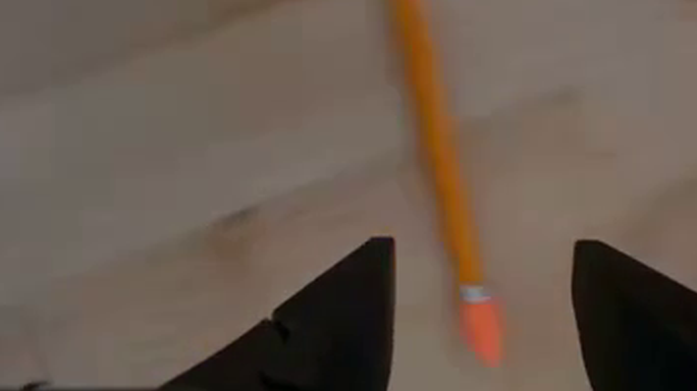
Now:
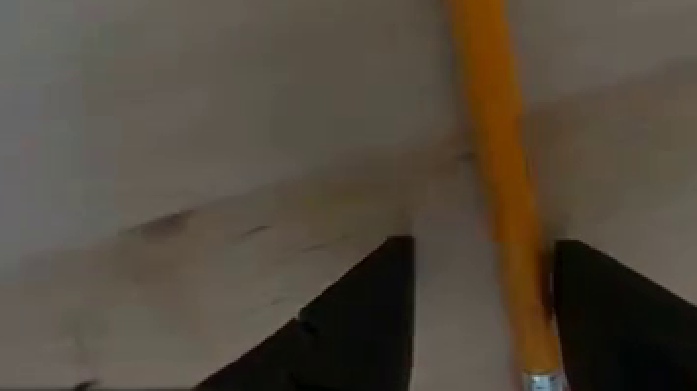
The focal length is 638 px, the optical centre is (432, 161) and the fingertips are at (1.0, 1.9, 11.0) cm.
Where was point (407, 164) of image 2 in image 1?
[383, 165]
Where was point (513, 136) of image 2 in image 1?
[444, 143]
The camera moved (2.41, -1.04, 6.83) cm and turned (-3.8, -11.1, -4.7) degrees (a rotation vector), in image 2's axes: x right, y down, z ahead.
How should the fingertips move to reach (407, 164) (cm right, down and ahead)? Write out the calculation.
In image 1: (383, 165)
Lens distortion: small
Without the rotation = (383, 165) rotated by (3.8, 11.1, 4.7) degrees = (509, 124)
Parallax in x = 509 − 407 = 102 px
Pixels from centre = 509 − 432 = 77 px
Depth = (focal length × move right − pixels from centre × move ahead) ÷ parallax = (638 × 2.41 − 77 × 6.83) ÷ 102 = (1537.58 − 525.91) ÷ 102 = 1011.67 ÷ 102 = 9.9 cm
Right of the camera = (x − centre x) × depth ÷ focal length = (407 − 432) × 9.9 ÷ 638 = -0.4 cm
Down from the camera = (y − centre y) × depth ÷ focal length = (164 − 161) × 9.9 ÷ 638 = 0.0 cm
Offset = (right, down, depth) − fingertips = (-0.4, 0.0, 9.9) − (1.0, 1.9, 11.0) = (-1.4, -1.9, -1.1) cm
Between the fingers? no
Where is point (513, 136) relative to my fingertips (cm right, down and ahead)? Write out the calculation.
In image 1: (444, 143)
Lens distortion: small
Without the rotation = (444, 143) rotated by (3.8, 11.1, 4.7) degrees = (573, 106)
Parallax in x = 573 − 513 = 60 px
Pixels from centre = 573 − 432 = 141 px
Depth = (focal length × move right − pixels from centre × move ahead) ÷ parallax = (638 × 2.41 − 141 × 6.83) ÷ 60 = (1537.58 − 963.03) ÷ 60 = 574.55 ÷ 60 = 9.6 cm
Right of the camera = (x − centre x) × depth ÷ focal length = (513 − 432) × 9.6 ÷ 638 = 1.2 cm
Down from the camera = (y − centre y) × depth ÷ focal length = (136 − 161) × 9.6 ÷ 638 = -0.4 cm
Offset = (right, down, depth) − fingertips = (1.2, -0.4, 9.6) − (1.0, 1.9, 11.0) = (0.2, -2.3, -1.4) cm
Between the fingers? no
